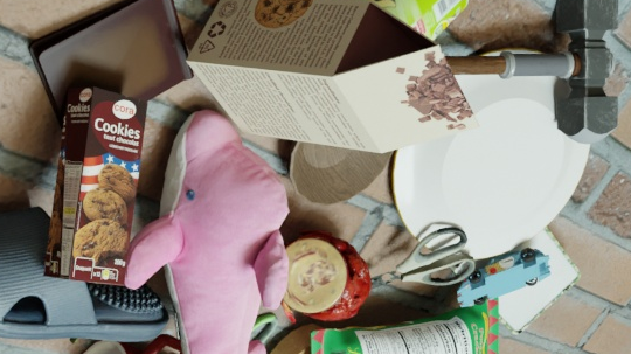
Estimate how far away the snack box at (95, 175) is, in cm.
80.3
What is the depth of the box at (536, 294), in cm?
124.0
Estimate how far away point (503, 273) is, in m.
1.160
